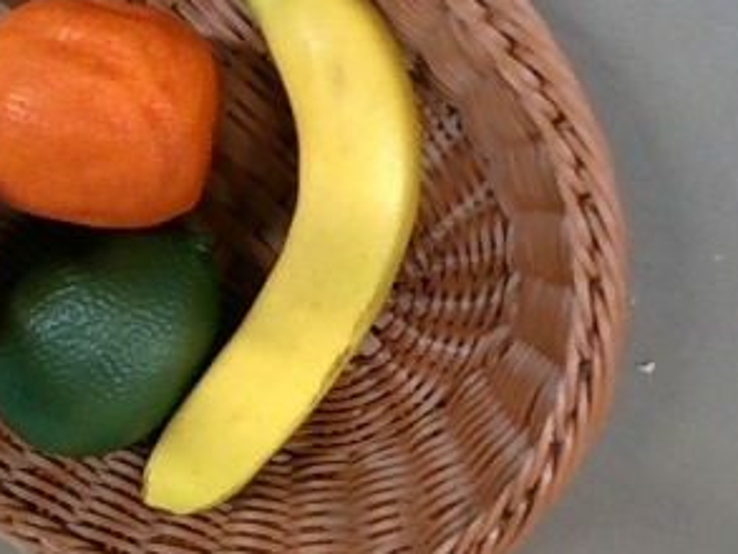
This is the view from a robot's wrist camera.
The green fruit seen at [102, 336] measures 6 centimeters across.
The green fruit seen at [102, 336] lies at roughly 29 centimeters from the camera.
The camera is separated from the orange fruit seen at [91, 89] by 27 centimeters.
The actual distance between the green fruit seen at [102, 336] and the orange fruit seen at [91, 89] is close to 8 centimeters.
